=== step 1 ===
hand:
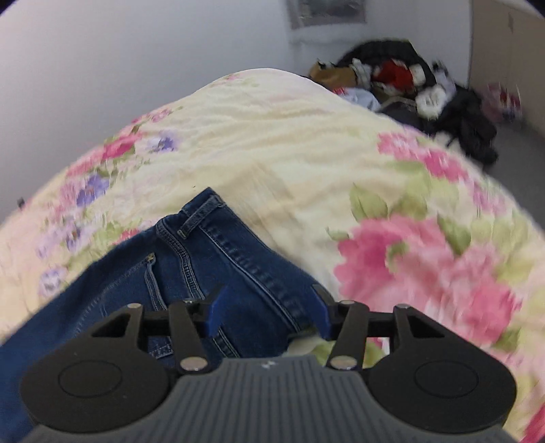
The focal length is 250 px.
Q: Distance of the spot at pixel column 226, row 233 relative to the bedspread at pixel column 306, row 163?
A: The direct distance between the bedspread at pixel column 306, row 163 and the spot at pixel column 226, row 233 works out to 6 inches.
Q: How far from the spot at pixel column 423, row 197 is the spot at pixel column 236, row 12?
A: The actual distance between the spot at pixel column 236, row 12 and the spot at pixel column 423, row 197 is close to 71 inches.
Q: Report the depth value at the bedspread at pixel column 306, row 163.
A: The camera is separated from the bedspread at pixel column 306, row 163 by 13 inches.
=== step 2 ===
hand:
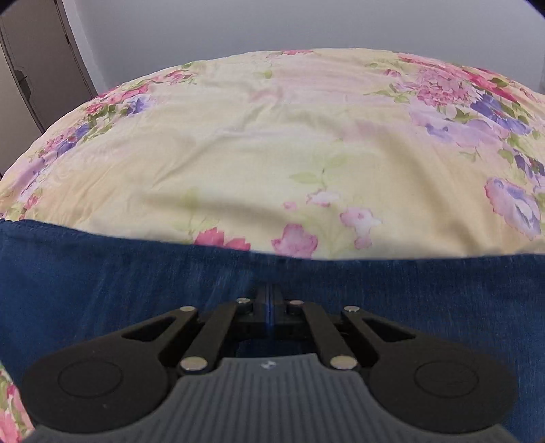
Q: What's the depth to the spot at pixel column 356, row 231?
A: Seen from the camera, the spot at pixel column 356, row 231 lies at a depth of 6 inches.
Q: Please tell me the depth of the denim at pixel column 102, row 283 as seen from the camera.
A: From where the picture was taken, the denim at pixel column 102, row 283 is about 6 inches away.
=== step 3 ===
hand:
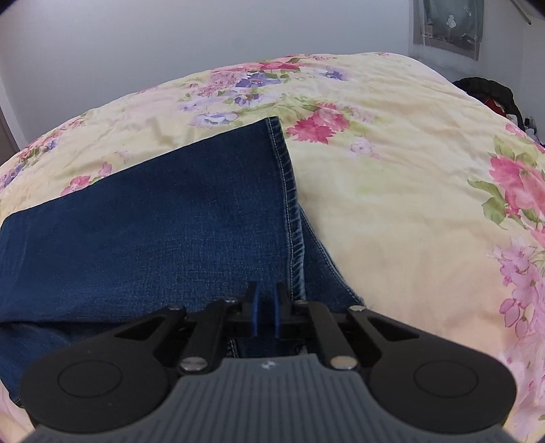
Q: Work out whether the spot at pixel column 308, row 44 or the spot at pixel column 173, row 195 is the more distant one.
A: Between the spot at pixel column 308, row 44 and the spot at pixel column 173, row 195, the object deeper in the scene is the spot at pixel column 308, row 44.
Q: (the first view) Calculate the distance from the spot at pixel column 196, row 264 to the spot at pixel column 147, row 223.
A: Straight-line distance, the spot at pixel column 196, row 264 to the spot at pixel column 147, row 223: 5 inches.
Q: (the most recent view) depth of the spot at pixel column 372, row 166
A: Relative to the camera, the spot at pixel column 372, row 166 sits at a depth of 11 inches.
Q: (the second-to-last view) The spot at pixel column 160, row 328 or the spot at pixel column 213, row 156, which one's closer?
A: The spot at pixel column 213, row 156 and the spot at pixel column 160, row 328 differ in depth, and the closer of them is the spot at pixel column 160, row 328.
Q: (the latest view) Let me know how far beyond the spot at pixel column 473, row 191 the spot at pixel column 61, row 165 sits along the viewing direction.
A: With the spot at pixel column 473, row 191 set to zero depth, the spot at pixel column 61, row 165 sits at 7 inches.
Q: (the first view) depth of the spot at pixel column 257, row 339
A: Measured from the camera, the spot at pixel column 257, row 339 is 8 inches away.
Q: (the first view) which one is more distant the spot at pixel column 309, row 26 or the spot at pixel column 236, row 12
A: Of the spot at pixel column 309, row 26 and the spot at pixel column 236, row 12, the one with the larger depth is the spot at pixel column 309, row 26.
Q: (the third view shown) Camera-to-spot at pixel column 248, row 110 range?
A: The spot at pixel column 248, row 110 lies at roughly 15 inches from the camera.
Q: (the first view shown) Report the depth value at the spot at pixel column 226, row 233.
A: The depth of the spot at pixel column 226, row 233 is 11 inches.
